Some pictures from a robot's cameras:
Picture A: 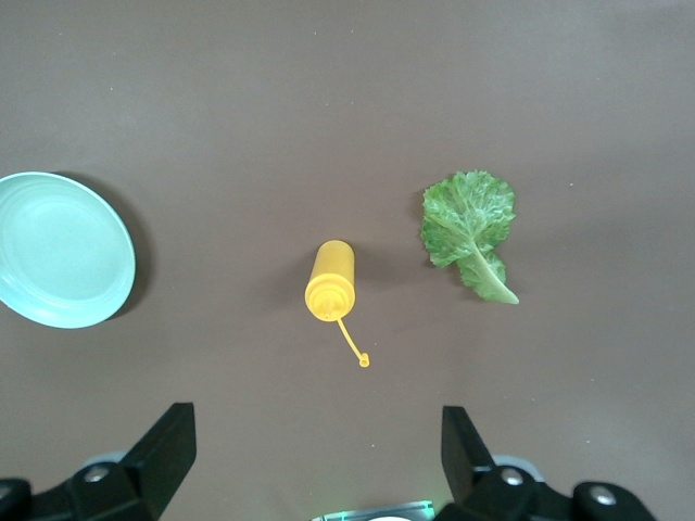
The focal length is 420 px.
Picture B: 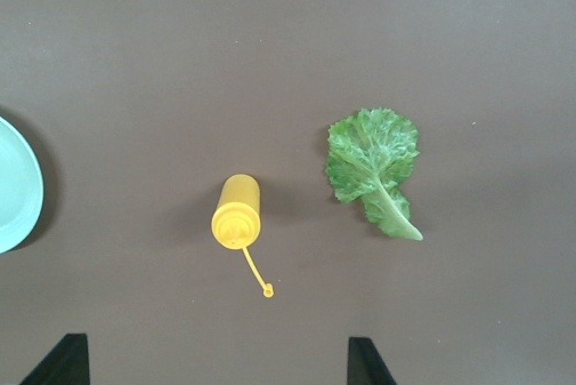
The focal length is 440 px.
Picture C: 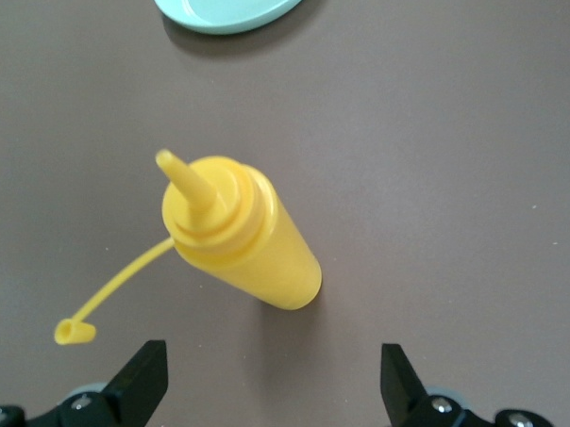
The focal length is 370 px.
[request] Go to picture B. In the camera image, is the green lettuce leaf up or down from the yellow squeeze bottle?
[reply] up
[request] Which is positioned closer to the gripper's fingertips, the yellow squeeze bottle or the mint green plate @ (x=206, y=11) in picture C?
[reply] the yellow squeeze bottle
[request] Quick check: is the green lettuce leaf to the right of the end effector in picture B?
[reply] yep
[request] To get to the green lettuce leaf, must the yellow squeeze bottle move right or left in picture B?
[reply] right
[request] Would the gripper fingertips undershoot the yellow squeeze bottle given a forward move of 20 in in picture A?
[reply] nope
